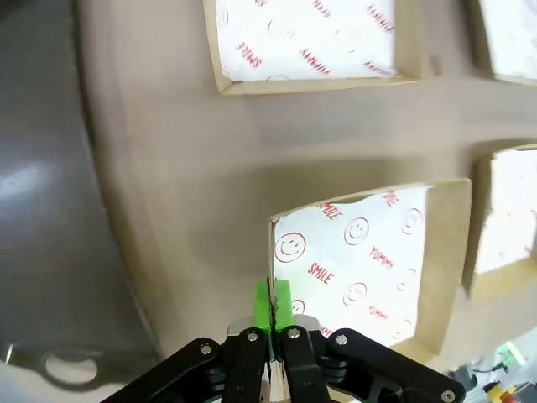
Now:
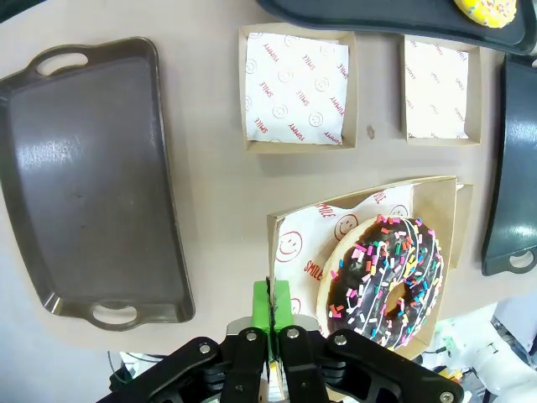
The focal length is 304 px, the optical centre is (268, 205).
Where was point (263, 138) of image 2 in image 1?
[254, 75]
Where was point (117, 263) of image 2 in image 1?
[55, 301]
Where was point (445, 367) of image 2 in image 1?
[498, 383]
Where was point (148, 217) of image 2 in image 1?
[82, 231]
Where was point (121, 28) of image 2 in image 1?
out of view
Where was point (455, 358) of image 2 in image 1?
[513, 373]
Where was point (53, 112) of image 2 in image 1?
out of view
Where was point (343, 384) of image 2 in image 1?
on the gripper
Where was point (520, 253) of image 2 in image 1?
out of view
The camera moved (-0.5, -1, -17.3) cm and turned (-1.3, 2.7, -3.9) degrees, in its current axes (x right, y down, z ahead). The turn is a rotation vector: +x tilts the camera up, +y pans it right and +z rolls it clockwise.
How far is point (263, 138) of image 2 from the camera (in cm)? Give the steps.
In image 1: (254, 75)
Lens distortion: too large to triangulate
Estimated depth ≈ 36.1 cm
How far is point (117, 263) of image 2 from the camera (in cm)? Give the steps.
In image 1: (55, 301)
Lens distortion: too large to triangulate
Estimated depth ≈ 40.4 cm
